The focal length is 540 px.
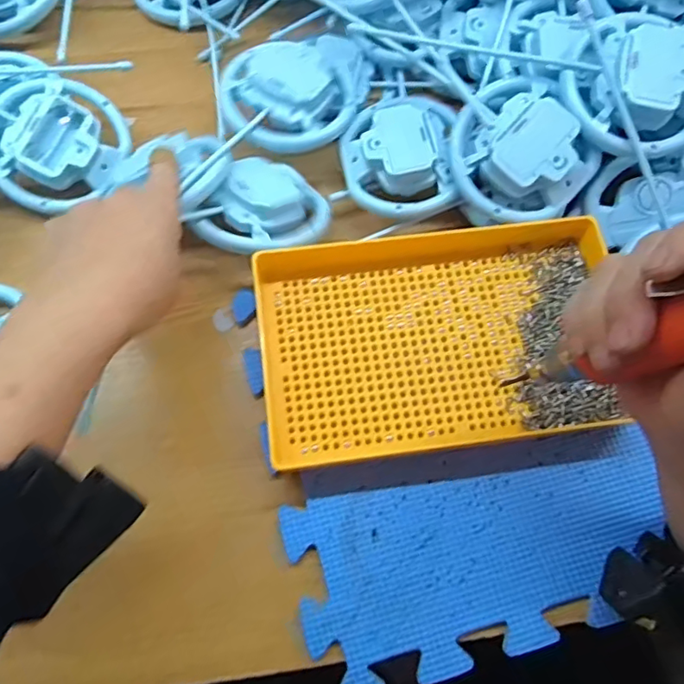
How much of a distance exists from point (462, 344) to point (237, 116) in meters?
0.242

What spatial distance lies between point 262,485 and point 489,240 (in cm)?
23.9

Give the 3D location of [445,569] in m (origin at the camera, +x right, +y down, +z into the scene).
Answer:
(0.065, 0.144, 0.344)

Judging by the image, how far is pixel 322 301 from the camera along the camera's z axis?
391mm

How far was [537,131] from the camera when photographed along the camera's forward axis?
373 mm

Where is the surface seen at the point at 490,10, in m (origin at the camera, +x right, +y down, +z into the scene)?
(0.115, -0.256, 0.421)

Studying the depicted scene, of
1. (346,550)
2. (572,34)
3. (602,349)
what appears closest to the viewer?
(602,349)

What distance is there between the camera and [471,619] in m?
0.335

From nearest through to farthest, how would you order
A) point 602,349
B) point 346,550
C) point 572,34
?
point 602,349, point 346,550, point 572,34

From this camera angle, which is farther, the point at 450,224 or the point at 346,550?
the point at 450,224

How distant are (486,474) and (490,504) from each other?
2.0 cm

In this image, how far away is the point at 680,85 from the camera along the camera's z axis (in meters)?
0.364

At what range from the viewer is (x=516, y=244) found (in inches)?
16.02

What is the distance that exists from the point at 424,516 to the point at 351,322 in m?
0.139

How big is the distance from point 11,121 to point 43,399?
0.979ft

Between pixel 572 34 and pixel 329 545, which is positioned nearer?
pixel 329 545

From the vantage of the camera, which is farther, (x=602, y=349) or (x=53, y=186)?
(x=53, y=186)

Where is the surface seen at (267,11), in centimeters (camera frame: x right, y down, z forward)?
(-7.0, -31.0, 51.1)

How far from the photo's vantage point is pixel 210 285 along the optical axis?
1.344 feet

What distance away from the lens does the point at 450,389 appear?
371 mm

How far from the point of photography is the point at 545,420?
356 mm

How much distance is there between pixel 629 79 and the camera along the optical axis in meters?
0.360

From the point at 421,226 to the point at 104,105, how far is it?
0.890 ft
